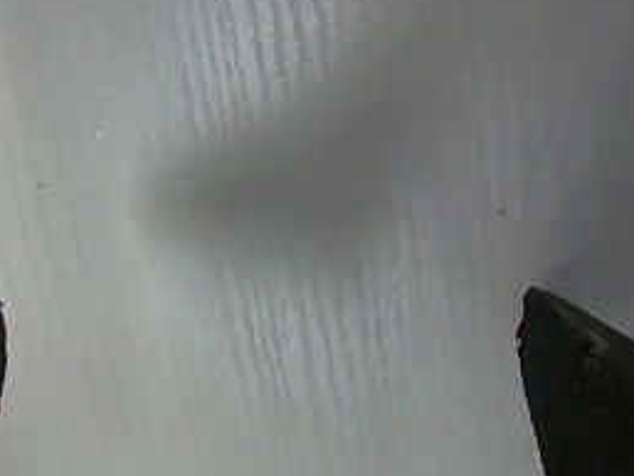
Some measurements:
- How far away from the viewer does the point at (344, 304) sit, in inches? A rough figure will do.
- 6 inches.
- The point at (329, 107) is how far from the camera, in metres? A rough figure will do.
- 0.15 metres.
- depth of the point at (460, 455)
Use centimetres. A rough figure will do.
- 17 centimetres.
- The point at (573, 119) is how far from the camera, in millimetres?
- 143 millimetres.
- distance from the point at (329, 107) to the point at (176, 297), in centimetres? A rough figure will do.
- 5 centimetres.
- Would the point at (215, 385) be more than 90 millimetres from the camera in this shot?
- Yes.
